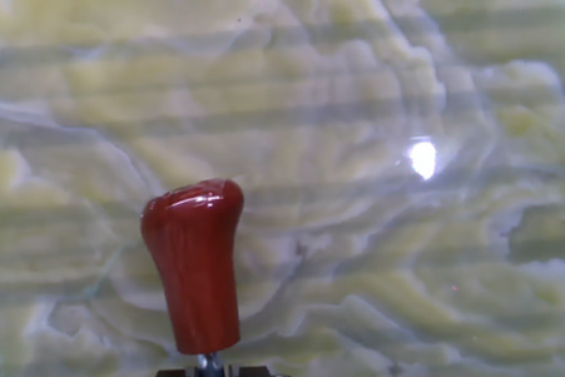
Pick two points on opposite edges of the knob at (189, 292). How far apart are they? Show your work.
Real size ≈ 6.3 cm
Opposite edges: (188, 353), (193, 184)
Size in pixels = √((193 − 188)² + (353 − 184)²) = 169 px
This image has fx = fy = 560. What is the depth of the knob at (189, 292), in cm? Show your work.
Depth = focal length × real size / size in pixels = 560 × 6.3 / 169 = 20.9 cm
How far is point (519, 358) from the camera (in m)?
0.303
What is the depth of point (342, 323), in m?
0.298
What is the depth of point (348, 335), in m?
0.299
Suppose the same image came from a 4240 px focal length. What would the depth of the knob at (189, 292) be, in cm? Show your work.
Depth = focal length × real size / size in pixels = 4240 × 6.3 / 169 = 158.1 cm
